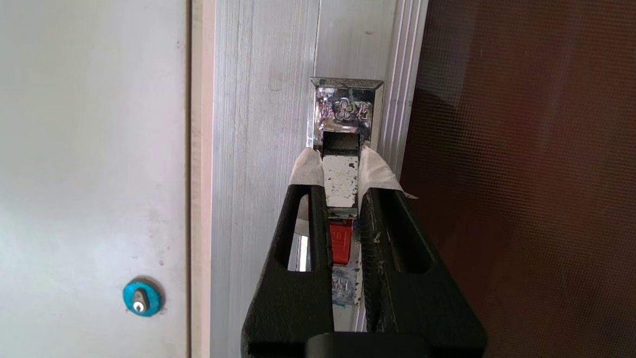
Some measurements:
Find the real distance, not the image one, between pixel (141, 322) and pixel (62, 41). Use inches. Roughly 8 in.
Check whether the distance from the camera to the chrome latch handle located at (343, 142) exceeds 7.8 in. No.
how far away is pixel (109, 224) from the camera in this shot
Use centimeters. Approximately 25 cm.
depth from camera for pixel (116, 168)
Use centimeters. I'd say 23 cm.
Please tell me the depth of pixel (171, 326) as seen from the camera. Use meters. Maybe 0.27 m.
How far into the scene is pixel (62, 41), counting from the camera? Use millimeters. It's 212 mm away.
